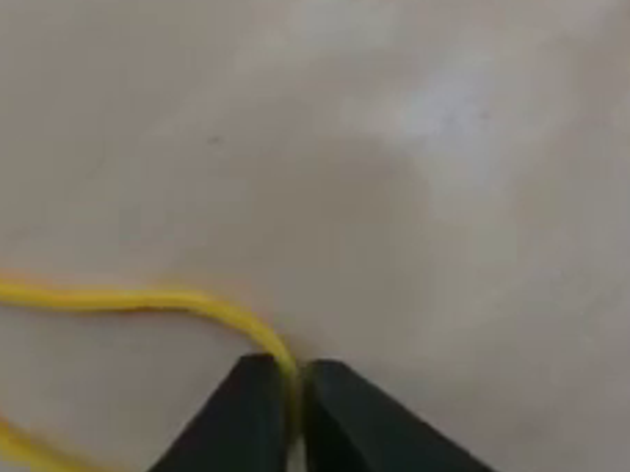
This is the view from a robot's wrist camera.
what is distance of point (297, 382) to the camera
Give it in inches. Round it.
It's roughly 4 in from the lens.

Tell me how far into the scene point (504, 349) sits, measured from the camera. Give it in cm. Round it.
The depth is 9 cm.

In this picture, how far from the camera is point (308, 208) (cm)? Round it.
Close to 8 cm.

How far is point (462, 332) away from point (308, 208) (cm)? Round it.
Around 2 cm, point to point.

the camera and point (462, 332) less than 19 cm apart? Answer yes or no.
yes

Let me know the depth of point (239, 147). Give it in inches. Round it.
I'd estimate 3 in.

